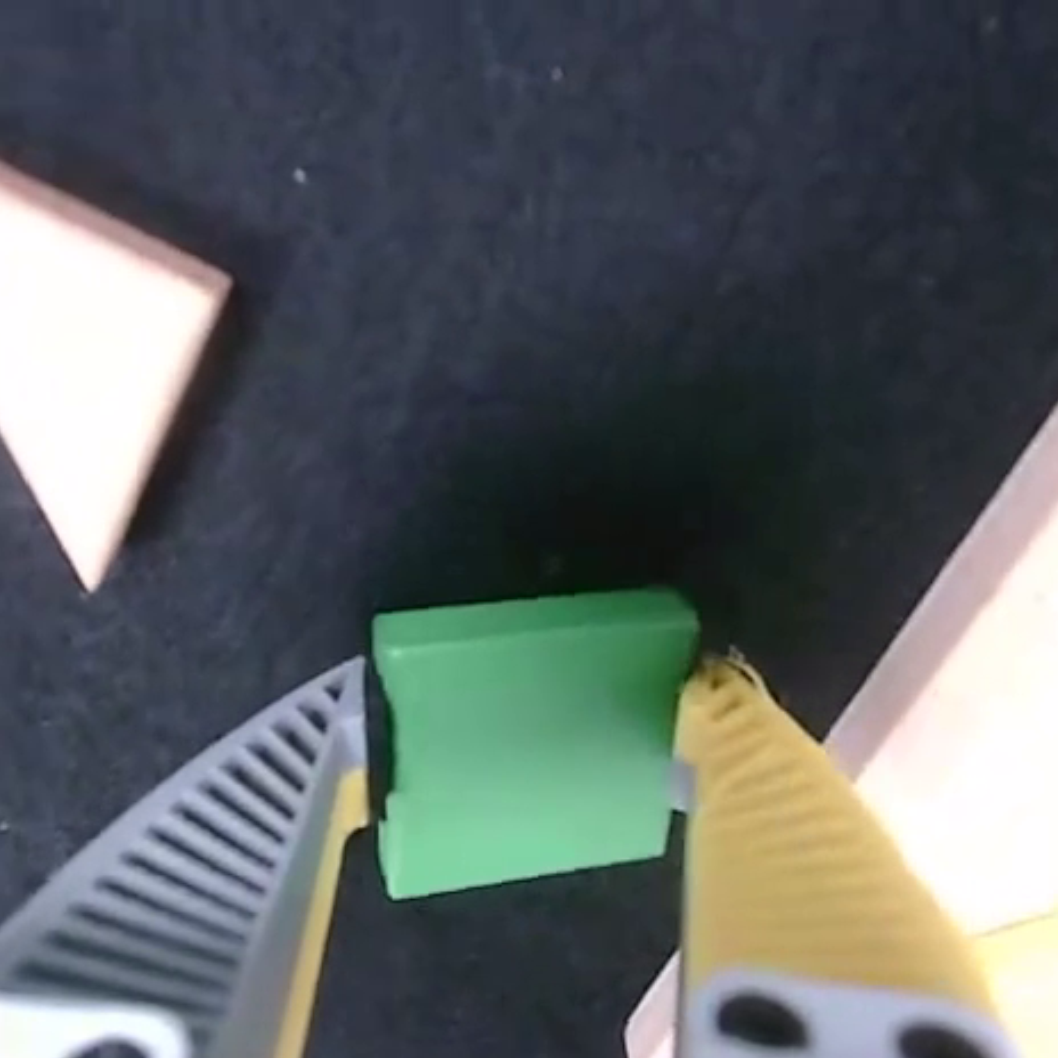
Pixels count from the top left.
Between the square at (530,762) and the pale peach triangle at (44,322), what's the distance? 6.7 centimetres.
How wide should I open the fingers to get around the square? 3.2 centimetres.
